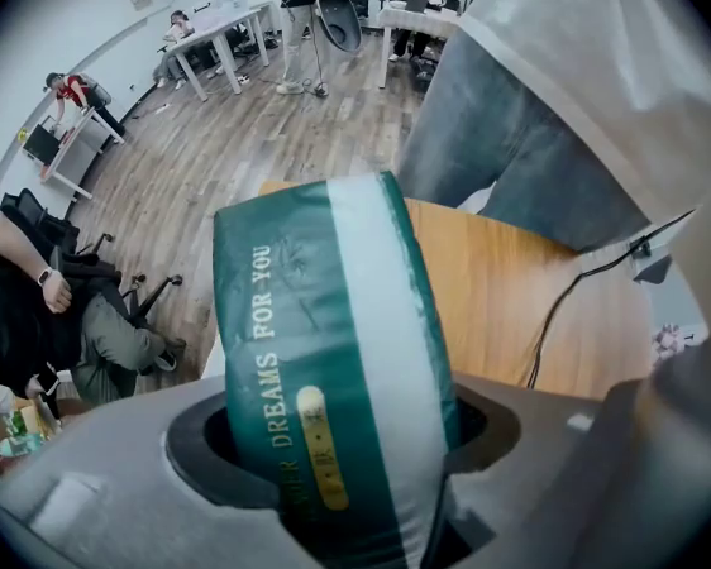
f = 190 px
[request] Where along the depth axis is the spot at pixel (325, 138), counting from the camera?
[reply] The camera is 45.1 inches from the spot at pixel (325, 138).
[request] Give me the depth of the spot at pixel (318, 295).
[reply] About 2.6 inches.
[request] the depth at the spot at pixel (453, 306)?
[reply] About 6.9 inches from the camera.
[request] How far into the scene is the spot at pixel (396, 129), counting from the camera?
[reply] 47.1 inches from the camera.
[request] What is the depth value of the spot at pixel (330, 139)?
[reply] 45.1 inches or so.
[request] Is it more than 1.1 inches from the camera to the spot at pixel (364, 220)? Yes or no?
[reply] yes
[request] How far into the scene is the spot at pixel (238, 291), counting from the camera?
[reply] 2.5 inches.
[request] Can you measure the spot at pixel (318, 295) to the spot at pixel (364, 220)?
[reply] Just about 1.3 inches.
